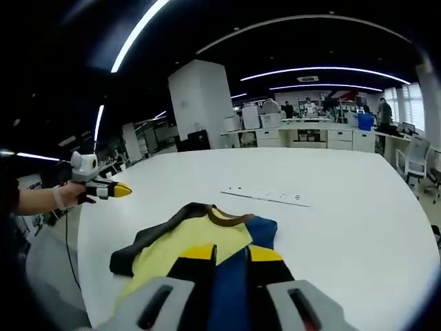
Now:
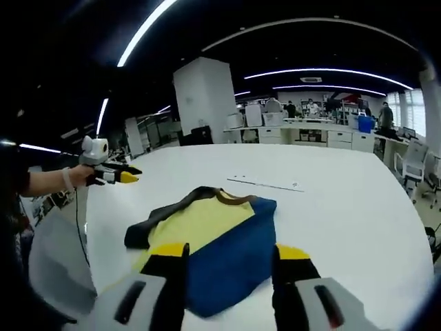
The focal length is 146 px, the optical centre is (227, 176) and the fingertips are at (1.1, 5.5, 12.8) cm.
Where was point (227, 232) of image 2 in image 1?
[220, 264]
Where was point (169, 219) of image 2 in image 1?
[155, 244]
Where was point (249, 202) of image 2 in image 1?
[245, 223]
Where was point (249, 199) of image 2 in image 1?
[245, 219]
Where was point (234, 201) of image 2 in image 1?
[228, 222]
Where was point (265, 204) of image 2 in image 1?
[264, 226]
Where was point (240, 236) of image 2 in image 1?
[235, 268]
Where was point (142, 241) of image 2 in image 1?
[127, 269]
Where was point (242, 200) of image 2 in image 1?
[236, 220]
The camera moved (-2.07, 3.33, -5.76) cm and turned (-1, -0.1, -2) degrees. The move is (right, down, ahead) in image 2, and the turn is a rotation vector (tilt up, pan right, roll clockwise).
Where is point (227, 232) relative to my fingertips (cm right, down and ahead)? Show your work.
Same point in image 1: (220, 264)
Lens distortion: too large to triangulate
Depth ≈ 27.1 cm
Right of the camera ≈ -0.2 cm
Down from the camera ≈ 10.9 cm
From the fingertips = (right, down, depth) − fingertips = (-0.2, 10.9, 27.1) − (1.1, 5.5, 12.8) = (-1.3, 5.4, 14.3) cm
Is that point where the fingertips would close? no
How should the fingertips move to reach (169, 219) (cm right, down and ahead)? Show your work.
Same point in image 1: (155, 244)
Lens distortion: too large to triangulate
Depth ≈ 33.6 cm
Right of the camera ≈ -14.6 cm
Down from the camera ≈ 10.8 cm
From the fingertips = (right, down, depth) − fingertips = (-14.6, 10.8, 33.6) − (1.1, 5.5, 12.8) = (-15.7, 5.3, 20.8) cm
Is that point where the fingertips would close? no
